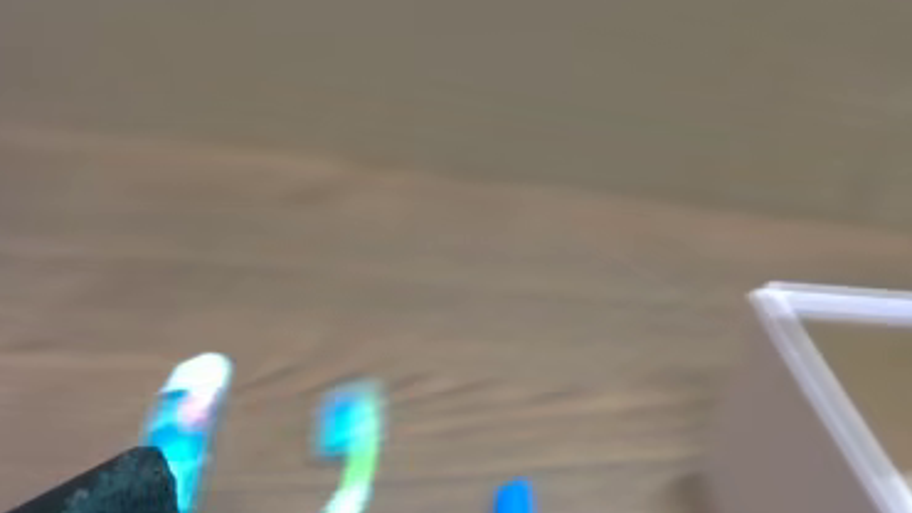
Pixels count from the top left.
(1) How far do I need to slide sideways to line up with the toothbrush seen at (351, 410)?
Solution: Left 103 millimetres
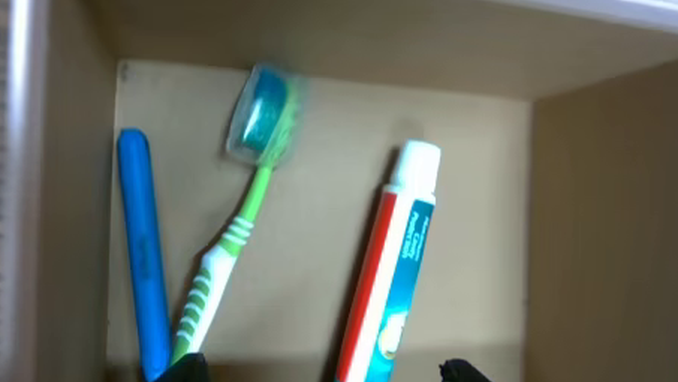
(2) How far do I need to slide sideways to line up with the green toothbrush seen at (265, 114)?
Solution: Left 22 millimetres
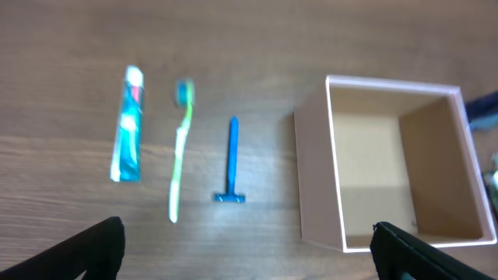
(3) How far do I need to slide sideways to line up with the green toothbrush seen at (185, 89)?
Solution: Left 91 millimetres
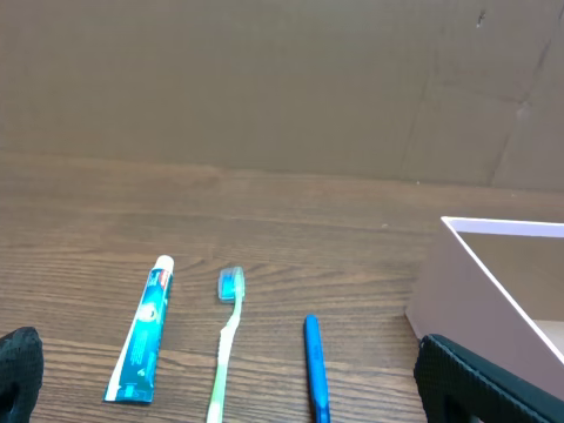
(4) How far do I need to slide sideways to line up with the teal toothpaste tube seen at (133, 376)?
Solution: Left 70 millimetres
